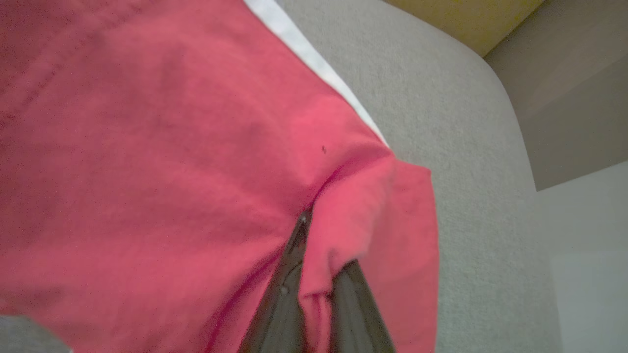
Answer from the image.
**Give me the depth of the surface at [532, 15].
a: 9 cm
b: 34 cm
c: 18 cm**
b

